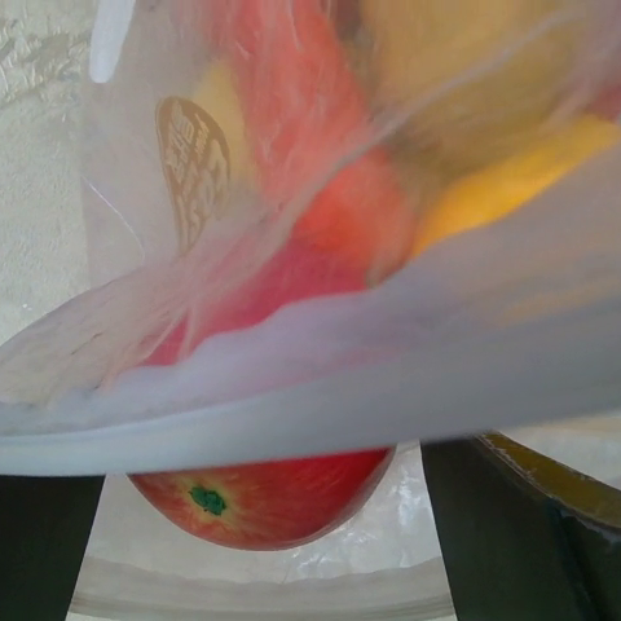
Prompt: Depth reading at the red apple seen at (238,520) (inches)? Reply in plain English.
Response: The picture puts the red apple seen at (238,520) at a depth of 5.1 inches.

Prompt: The red apple seen at (238,520) sideways from the fingers: how far (inches)? Reply in plain English.
Response: Lining my fingers up with the red apple seen at (238,520) takes a sideways move of 0.2 inches left.

